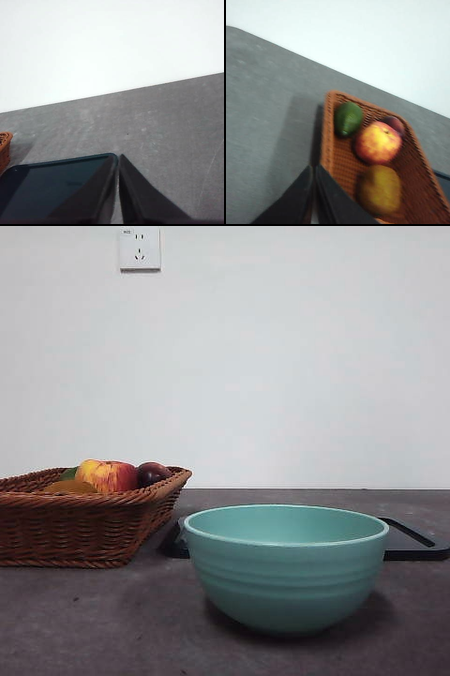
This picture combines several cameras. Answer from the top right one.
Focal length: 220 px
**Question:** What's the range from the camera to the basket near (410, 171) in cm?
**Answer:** 39.1 cm

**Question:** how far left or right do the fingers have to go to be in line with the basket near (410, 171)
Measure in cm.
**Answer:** right: 16.6 cm

